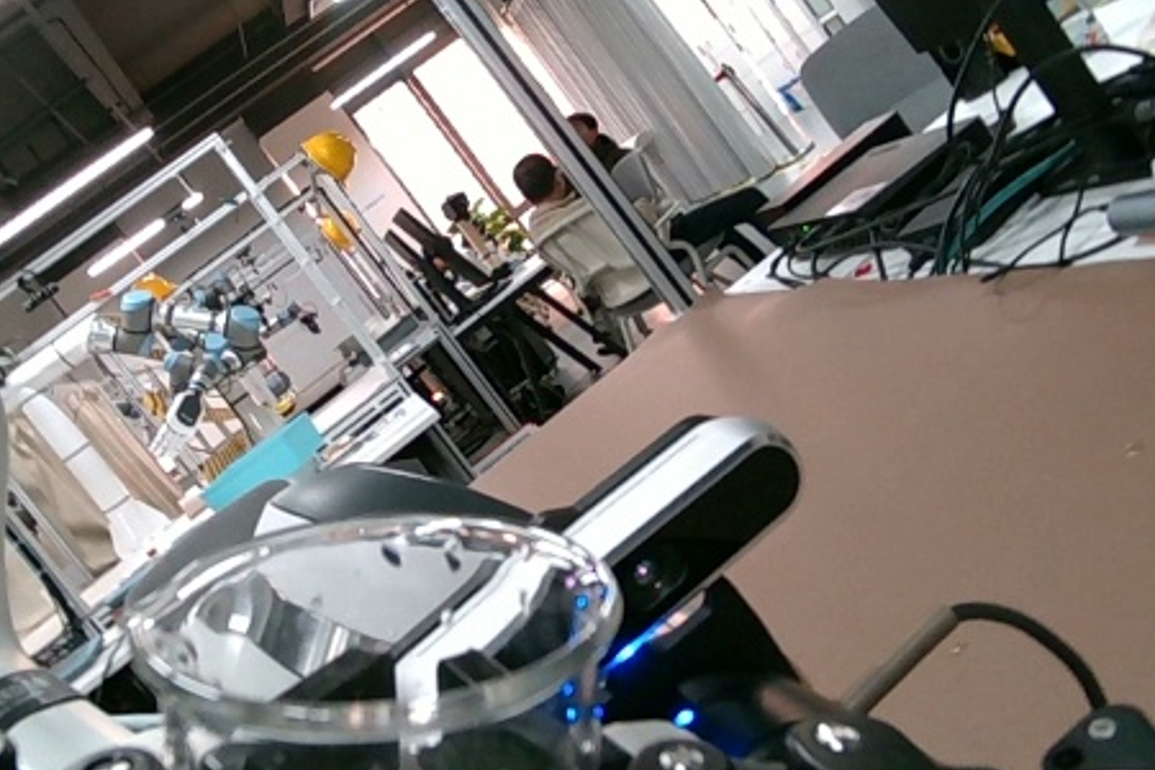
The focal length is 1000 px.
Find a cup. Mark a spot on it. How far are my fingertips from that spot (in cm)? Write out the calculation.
Where the fingertips would meet: at (422, 666), depth ~ 16.4 cm
Cup: at (376, 684), depth ~ 13.2 cm
Forward = object depth - fingertip depth = 13.2 - 16.4 = -3.2 cm
Right of the fingertips ~ -0.4 cm
Down from the fingertips ~ -0.9 cm
Distance = sqrt(forward**2 + right**2 + down**2) = sqrt((-3.2)**2 + (-0.4)**2 + (-0.9)**2) = 3.3 cm
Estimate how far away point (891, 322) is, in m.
0.851
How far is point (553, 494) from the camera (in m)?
1.065
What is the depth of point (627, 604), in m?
0.210
